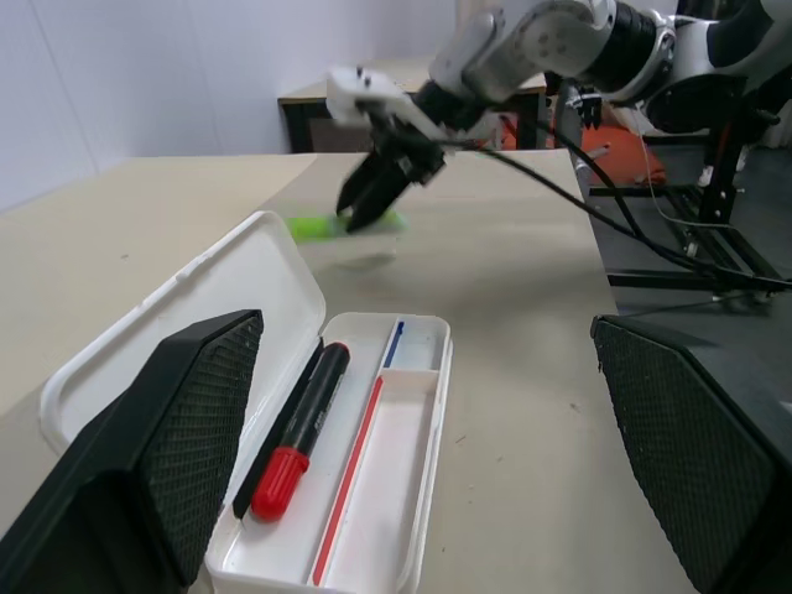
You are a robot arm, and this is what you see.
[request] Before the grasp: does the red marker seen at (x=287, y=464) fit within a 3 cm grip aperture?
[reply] Yes
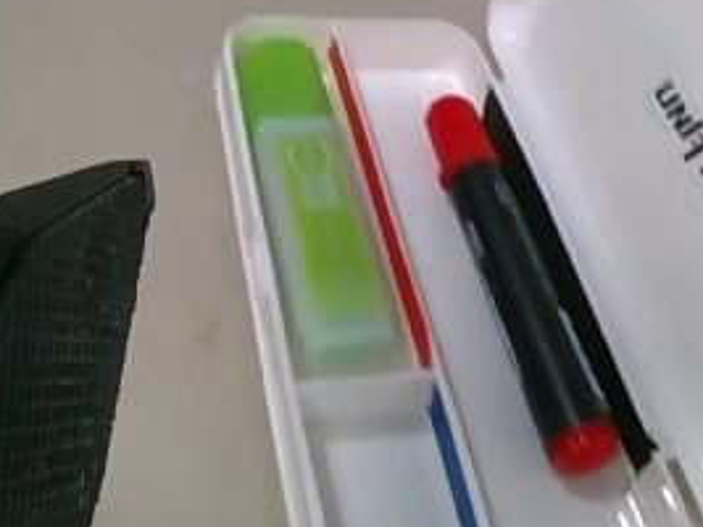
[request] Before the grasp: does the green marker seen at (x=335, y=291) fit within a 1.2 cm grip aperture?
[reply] No
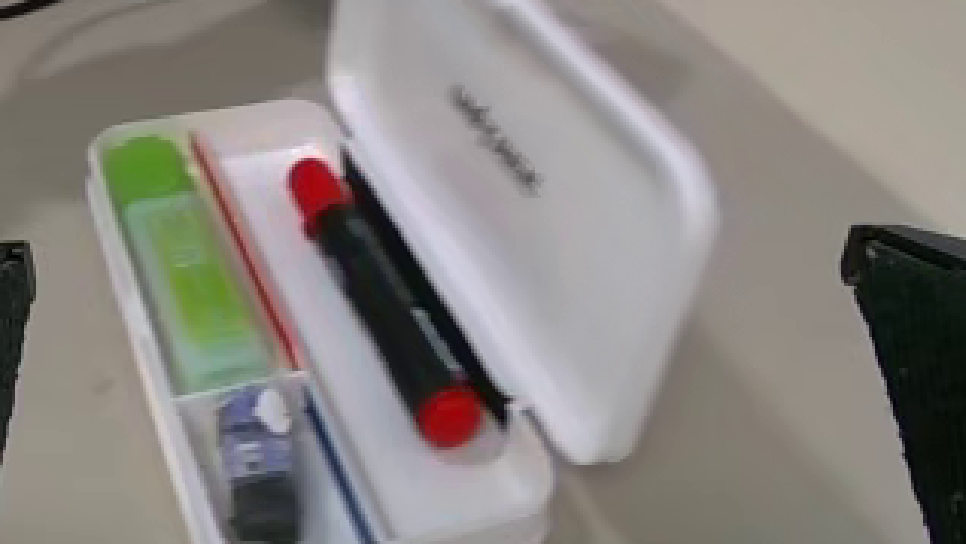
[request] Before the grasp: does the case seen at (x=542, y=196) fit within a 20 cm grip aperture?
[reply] Yes
